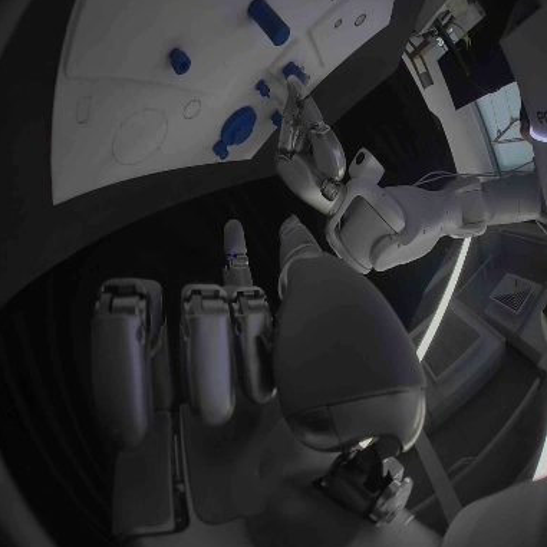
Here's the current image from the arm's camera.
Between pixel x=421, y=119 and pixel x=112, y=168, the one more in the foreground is pixel x=112, y=168.
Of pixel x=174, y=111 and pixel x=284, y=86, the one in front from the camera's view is pixel x=174, y=111.
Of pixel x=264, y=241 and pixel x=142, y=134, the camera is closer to pixel x=142, y=134.
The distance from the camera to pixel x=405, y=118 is 1.083 m.
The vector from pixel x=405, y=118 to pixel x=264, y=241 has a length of 1.361 m.
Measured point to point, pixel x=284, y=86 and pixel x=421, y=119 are 1.645 m apart.
